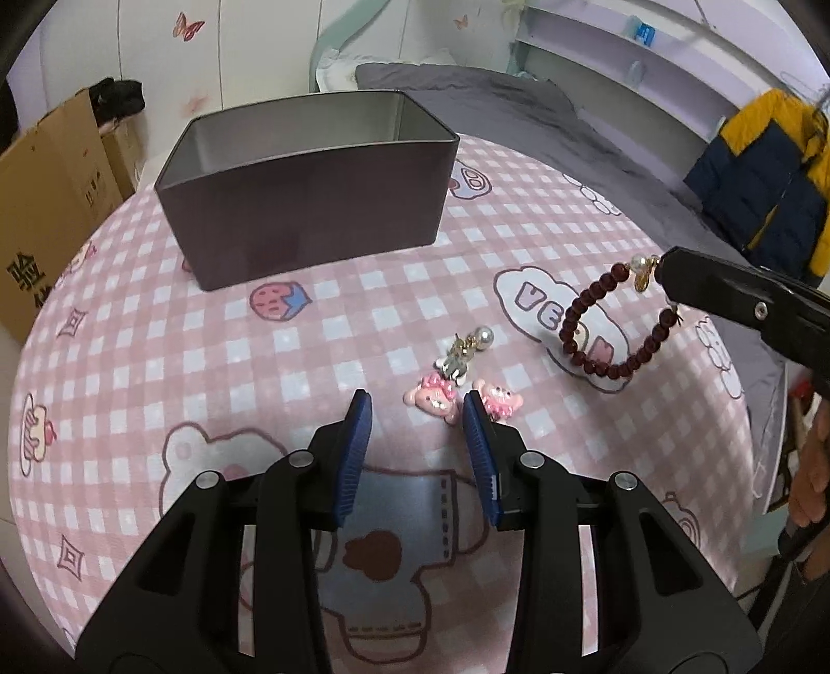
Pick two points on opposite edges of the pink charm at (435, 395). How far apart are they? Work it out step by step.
True size ≈ 1.5 cm
Edges: (428, 413), (443, 379)
Size in the image = √((443 - 428)² + (413 - 379)²) = 37 px
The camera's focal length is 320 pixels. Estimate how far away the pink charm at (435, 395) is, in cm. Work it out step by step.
Distance from the camera = focal length × true size / size in the image = 320 × 1.5 / 37 = 13.0 cm
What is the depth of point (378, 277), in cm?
16.5
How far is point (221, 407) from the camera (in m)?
0.113
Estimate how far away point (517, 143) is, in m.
0.790
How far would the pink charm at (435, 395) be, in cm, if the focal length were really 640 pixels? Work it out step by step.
Distance from the camera = focal length × true size / size in the image = 640 × 1.5 / 37 = 25.9 cm
